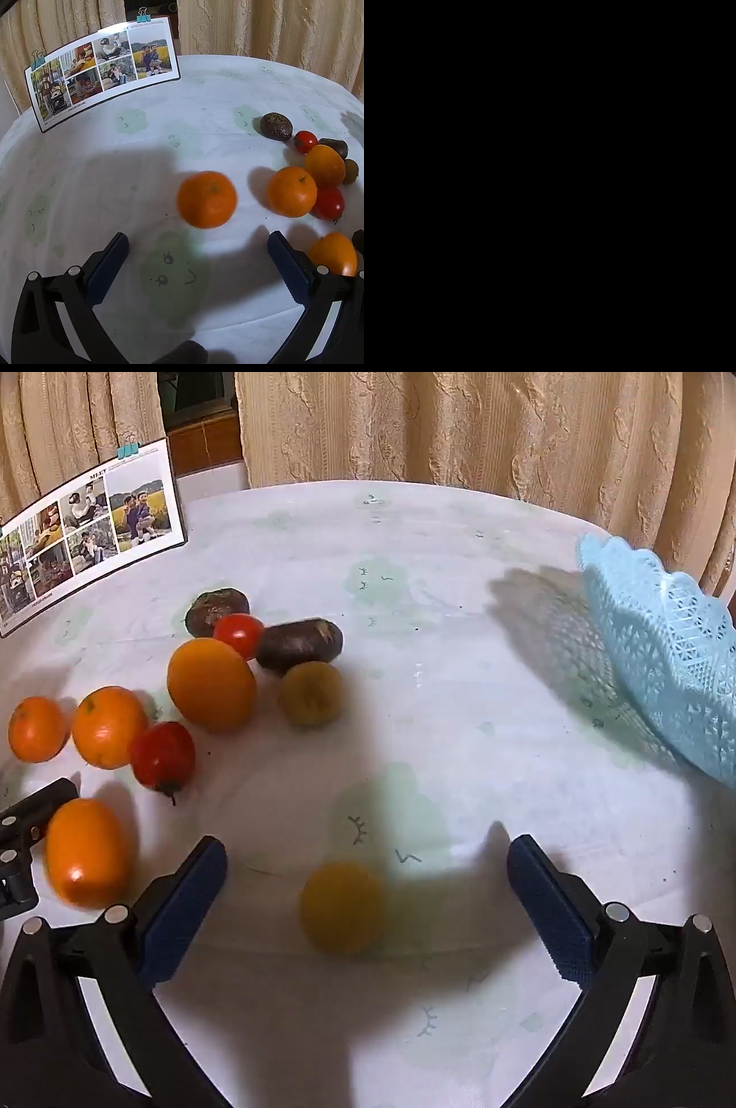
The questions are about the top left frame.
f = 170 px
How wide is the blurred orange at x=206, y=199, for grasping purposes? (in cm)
Approx. 3.9 cm

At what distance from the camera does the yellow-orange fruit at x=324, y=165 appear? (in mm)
Approx. 124 mm

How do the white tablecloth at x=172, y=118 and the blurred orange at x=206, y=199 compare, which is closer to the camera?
The blurred orange

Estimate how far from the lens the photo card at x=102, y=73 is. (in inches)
Approx. 8.7 in

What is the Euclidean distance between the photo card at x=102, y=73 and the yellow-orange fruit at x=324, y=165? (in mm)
Approx. 349 mm

